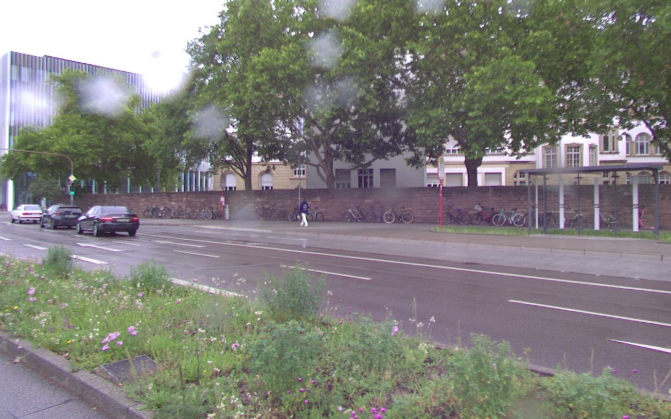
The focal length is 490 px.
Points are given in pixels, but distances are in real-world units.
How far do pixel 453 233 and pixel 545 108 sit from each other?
23.6 feet

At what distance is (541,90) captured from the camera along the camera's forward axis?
1952 cm

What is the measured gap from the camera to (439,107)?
2469cm

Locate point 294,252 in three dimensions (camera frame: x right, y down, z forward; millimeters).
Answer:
(-1379, 1397, 16711)

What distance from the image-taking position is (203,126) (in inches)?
1314

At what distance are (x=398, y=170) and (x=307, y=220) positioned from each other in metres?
16.5

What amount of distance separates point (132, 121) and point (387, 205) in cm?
3297

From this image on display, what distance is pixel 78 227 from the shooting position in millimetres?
26226

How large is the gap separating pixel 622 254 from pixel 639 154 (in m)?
52.2

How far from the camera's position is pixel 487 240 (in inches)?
679

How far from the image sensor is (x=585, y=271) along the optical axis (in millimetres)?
11203

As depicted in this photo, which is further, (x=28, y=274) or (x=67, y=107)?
(x=67, y=107)

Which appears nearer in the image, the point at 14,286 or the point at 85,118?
the point at 14,286

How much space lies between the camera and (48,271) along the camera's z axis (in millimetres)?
8755

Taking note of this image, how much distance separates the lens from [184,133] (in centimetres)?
3358

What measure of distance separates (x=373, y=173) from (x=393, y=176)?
3.98m

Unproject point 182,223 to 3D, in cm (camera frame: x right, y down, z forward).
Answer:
(-1153, 98, 3764)

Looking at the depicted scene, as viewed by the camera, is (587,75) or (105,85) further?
(105,85)

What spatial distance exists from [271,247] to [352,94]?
9.17 meters

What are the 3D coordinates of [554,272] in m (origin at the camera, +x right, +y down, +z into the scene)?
(5.05, 1.42, 11.00)

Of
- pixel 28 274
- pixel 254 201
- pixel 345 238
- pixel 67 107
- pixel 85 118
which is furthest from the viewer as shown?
pixel 67 107

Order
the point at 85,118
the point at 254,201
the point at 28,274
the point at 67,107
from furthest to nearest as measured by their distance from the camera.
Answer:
the point at 67,107, the point at 85,118, the point at 254,201, the point at 28,274

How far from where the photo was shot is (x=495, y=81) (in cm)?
1988
